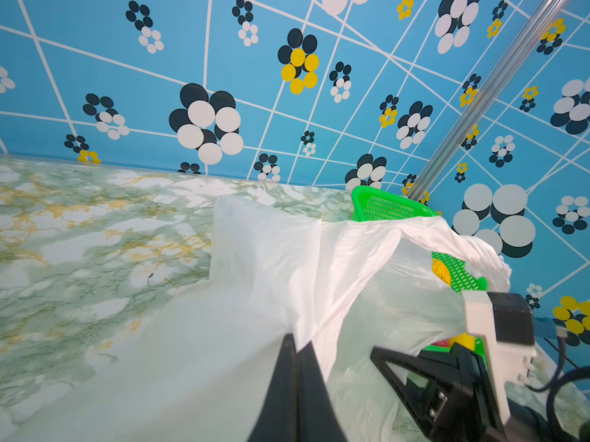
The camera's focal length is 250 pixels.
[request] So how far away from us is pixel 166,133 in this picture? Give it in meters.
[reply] Close to 0.527 m.
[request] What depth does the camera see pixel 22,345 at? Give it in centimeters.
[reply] Estimated at 28.0 cm.
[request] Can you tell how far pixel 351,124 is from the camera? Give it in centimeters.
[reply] Estimated at 65.3 cm.
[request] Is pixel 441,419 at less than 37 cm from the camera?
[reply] yes
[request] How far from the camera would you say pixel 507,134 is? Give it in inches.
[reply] Depth: 26.4 in.
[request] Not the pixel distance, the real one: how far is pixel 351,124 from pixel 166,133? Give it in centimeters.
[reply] About 45.5 cm.
